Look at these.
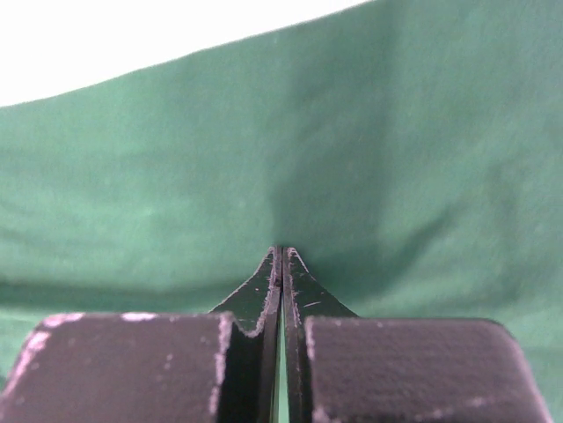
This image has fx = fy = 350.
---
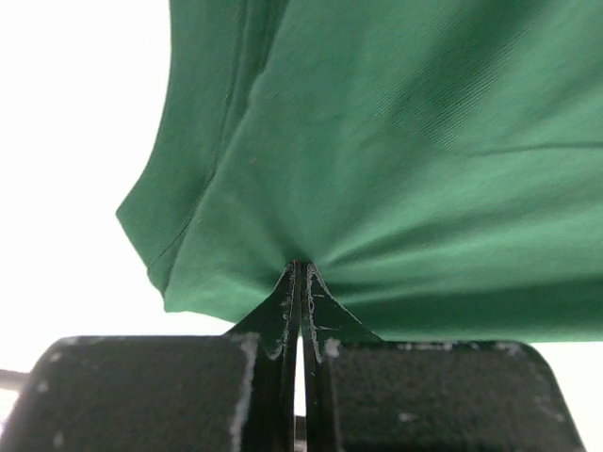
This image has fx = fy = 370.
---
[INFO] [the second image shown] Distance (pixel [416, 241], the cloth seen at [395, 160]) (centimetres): 3.4
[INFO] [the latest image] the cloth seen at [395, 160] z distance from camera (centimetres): 11.9
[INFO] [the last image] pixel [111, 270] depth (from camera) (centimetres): 17.8
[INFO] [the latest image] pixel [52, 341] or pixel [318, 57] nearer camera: pixel [318, 57]
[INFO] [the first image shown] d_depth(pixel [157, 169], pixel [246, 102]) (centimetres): 2.1
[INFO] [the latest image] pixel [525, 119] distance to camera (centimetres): 10.8
